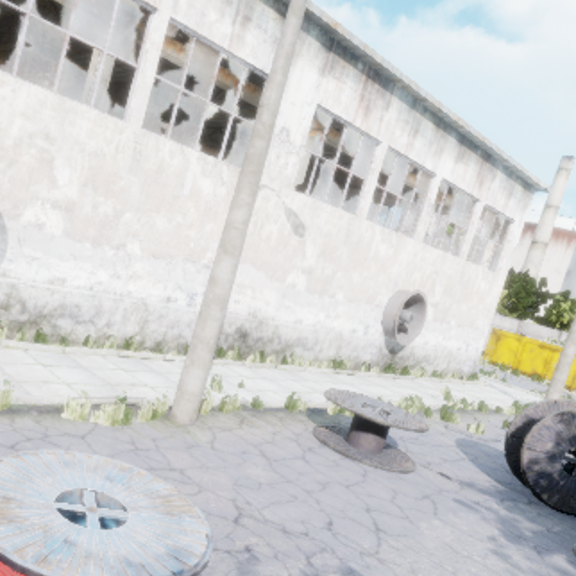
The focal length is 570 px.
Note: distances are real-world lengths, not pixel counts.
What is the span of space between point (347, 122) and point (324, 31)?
2965 millimetres

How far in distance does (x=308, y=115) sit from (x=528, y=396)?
20877 millimetres

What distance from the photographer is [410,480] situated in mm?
11152

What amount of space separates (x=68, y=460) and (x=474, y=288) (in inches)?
1008

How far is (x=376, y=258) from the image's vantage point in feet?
71.8

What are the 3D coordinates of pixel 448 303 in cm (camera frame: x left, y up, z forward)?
(-672, -68, 2695)

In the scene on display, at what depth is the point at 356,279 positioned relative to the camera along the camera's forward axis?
69.8 feet

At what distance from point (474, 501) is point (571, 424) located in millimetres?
2567

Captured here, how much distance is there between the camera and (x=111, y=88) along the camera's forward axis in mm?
30376

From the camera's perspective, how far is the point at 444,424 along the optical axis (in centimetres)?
1740

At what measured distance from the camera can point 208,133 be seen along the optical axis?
36.7 metres

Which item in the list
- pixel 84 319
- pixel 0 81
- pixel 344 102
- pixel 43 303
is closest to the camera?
pixel 0 81

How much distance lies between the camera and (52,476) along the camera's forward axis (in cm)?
478

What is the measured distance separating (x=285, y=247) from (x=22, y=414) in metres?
11.1

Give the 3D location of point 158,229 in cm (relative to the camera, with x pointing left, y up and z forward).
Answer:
(334, 148, 1418)

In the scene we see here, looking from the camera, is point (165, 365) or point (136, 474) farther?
point (165, 365)

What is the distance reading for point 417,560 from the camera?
7.82 m

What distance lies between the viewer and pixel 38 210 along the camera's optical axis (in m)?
11.6

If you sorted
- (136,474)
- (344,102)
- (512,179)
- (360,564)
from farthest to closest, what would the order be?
(512,179), (344,102), (360,564), (136,474)

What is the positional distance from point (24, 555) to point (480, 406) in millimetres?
19984

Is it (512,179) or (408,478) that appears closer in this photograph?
(408,478)

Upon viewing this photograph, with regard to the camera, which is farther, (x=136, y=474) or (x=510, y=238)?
(x=510, y=238)

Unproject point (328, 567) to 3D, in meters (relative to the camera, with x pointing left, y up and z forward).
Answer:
(-0.41, -3.24, 6.78)
